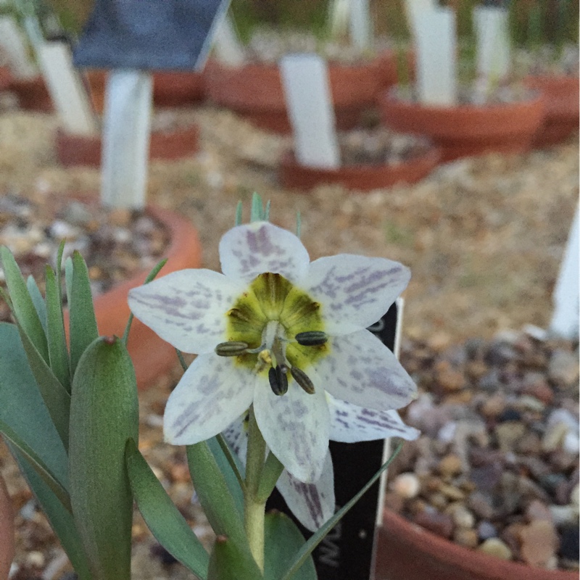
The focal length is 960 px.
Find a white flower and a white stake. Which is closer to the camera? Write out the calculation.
White flower: pixel (270, 346), depth: about 14.3 cm
White stake: pixel (125, 138), depth: about 32.7 cm
Comparison: 14.3 < 32.7
Closer to the camera: white flower
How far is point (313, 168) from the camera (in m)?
0.47
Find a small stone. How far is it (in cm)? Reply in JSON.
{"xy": [539, 543], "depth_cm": 20.2}
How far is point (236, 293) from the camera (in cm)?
14.3
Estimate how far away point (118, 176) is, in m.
0.33
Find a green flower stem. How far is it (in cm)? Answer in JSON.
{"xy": [252, 491], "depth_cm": 15.0}
